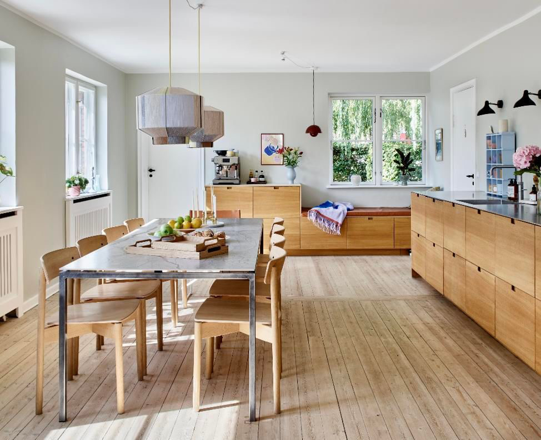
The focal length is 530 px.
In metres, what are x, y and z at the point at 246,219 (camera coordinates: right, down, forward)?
(-0.23, -0.01, 4.99)

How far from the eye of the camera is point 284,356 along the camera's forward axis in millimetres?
3562

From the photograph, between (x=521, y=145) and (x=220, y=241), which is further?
(x=521, y=145)

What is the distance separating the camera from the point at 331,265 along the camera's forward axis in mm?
6840

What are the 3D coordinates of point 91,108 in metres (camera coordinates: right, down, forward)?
(-2.30, -1.43, 6.75)

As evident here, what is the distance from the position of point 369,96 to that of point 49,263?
6.22 metres

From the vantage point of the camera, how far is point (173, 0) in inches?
173

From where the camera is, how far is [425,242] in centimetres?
532

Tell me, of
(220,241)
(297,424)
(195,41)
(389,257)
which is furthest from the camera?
(389,257)

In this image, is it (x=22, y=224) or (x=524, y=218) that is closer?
(x=524, y=218)

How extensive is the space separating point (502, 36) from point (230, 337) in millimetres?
4090

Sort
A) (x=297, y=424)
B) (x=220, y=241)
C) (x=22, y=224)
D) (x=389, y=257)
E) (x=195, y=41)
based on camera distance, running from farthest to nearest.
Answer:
(x=389, y=257) → (x=195, y=41) → (x=22, y=224) → (x=220, y=241) → (x=297, y=424)

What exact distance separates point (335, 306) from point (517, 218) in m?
1.98

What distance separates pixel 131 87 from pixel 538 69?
215 inches

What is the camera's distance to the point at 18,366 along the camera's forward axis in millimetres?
3350

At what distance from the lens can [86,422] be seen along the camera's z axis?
261 centimetres

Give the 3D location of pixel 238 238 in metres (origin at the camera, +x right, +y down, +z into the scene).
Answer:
(-0.23, 0.13, 3.72)

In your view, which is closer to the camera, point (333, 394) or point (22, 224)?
point (333, 394)

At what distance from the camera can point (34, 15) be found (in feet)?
15.7

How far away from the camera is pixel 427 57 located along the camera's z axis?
22.5 ft

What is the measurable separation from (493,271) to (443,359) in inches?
27.6

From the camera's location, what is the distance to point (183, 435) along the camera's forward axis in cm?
249

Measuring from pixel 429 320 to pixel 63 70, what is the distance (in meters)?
4.43
